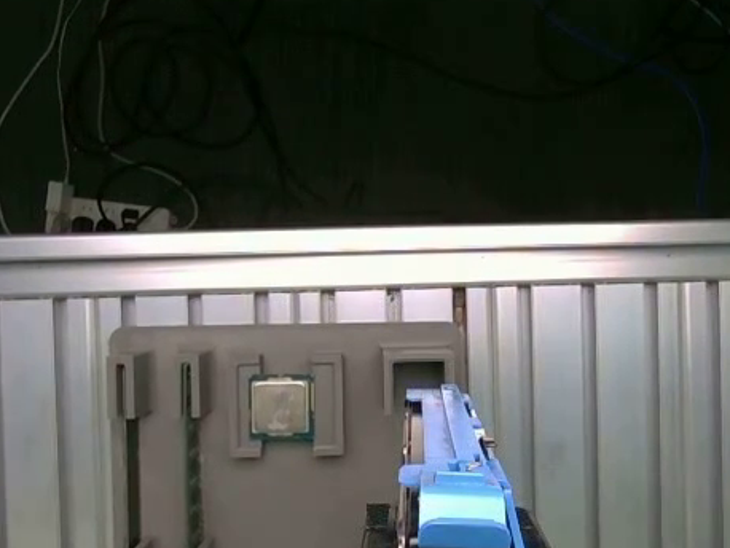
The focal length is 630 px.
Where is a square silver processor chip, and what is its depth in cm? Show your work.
Location: (281, 410)
Edge pixels: (249, 407), (313, 407)
Span in the image = 313 − 249 = 64 px
Physical span ≈ 3.6 cm
Depth = focal length × physical span ÷ span in the image = 630 × 3.6 ÷ 64 = 35.4 cm
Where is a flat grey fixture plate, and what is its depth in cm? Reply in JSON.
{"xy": [274, 523], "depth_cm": 37.1}
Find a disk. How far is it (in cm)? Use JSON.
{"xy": [450, 443], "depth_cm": 16.9}
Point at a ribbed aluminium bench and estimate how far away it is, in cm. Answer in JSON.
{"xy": [706, 426], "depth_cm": 39.6}
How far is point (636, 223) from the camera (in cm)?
39.0
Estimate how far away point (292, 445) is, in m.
0.370
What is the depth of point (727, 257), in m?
0.394
